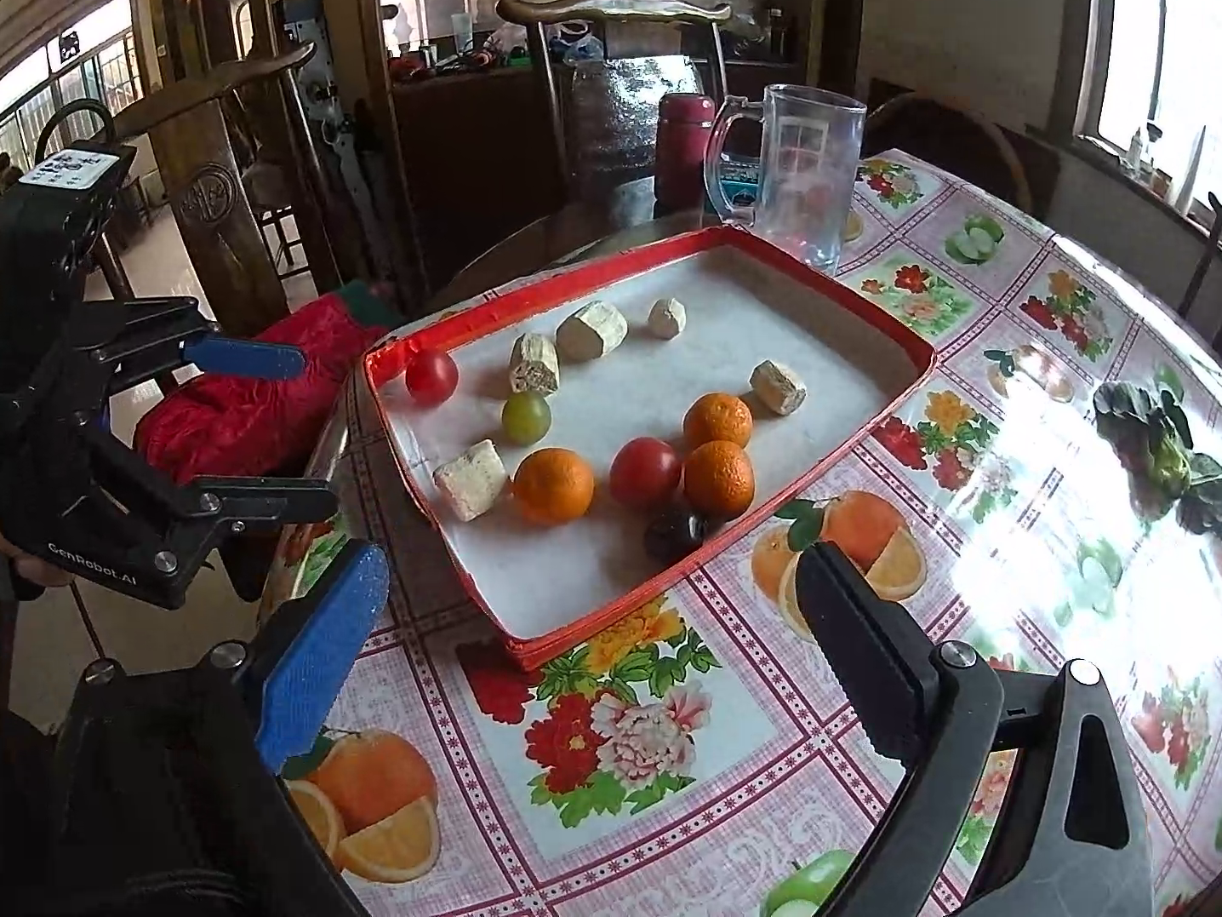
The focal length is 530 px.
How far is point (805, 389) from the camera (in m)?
0.298
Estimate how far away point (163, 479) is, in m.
0.123
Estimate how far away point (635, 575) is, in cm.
21.6
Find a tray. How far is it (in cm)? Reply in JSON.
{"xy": [558, 584], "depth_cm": 21.4}
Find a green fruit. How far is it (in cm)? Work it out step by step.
Location: (525, 415)
Edge pixels: (526, 391), (526, 445)
Apparent span = 445 - 391 = 54 px
Real span: about 2.8 cm
Depth = focal length * real span / apparent span = 530 * 2.8 / 54 = 27.5 cm
